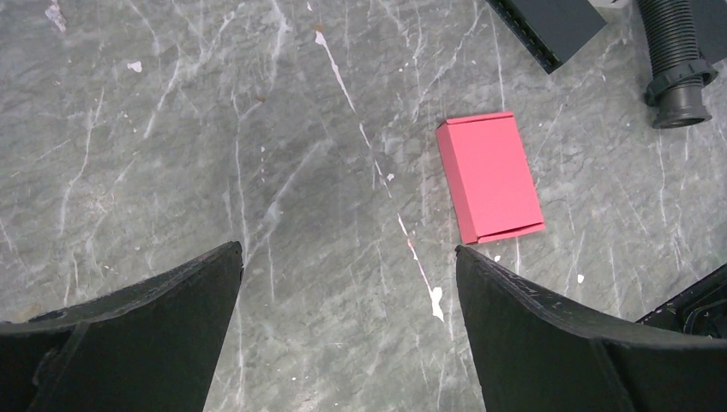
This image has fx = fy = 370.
To grasp the paper box near [480, 145], the gripper must open about 8.8 centimetres.
The overall length of the paper box near [480, 145] works out to 13.0 centimetres.
The distance between the lens and the paper box near [480, 145] is 38.1 centimetres.
